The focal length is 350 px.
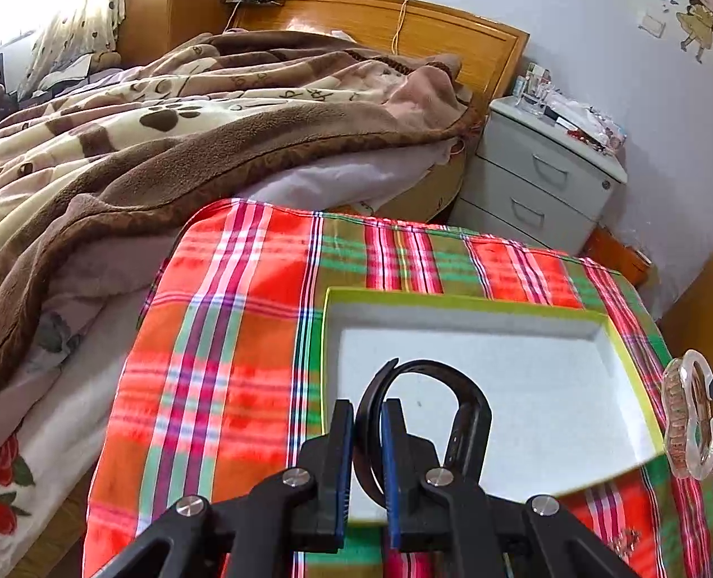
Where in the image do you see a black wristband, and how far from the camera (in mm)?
[461, 384], 135 mm

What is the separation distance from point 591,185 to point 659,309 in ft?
2.817

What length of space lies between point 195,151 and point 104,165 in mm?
161

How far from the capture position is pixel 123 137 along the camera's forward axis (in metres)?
0.509

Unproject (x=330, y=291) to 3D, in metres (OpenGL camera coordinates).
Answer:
(-0.018, -0.001, -0.237)

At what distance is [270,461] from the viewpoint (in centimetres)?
17.5

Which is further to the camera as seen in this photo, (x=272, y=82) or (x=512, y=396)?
(x=272, y=82)

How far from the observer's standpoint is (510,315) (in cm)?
26.8

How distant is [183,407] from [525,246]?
392 millimetres

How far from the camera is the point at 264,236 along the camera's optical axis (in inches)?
11.89

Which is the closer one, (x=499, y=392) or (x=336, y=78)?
(x=499, y=392)

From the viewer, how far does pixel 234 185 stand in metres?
0.410

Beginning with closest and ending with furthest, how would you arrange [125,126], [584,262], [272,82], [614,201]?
1. [584,262]
2. [125,126]
3. [272,82]
4. [614,201]

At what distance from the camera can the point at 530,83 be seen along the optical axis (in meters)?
0.776

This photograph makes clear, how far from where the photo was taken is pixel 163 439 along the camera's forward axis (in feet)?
0.550

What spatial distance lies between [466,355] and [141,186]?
40.4 centimetres

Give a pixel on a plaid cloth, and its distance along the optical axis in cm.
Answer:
(236, 339), 22.8 cm

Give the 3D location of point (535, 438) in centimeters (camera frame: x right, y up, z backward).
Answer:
(13.1, -10.7, -21.0)

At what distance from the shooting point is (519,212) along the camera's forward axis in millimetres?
866

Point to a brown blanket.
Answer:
[118,148]
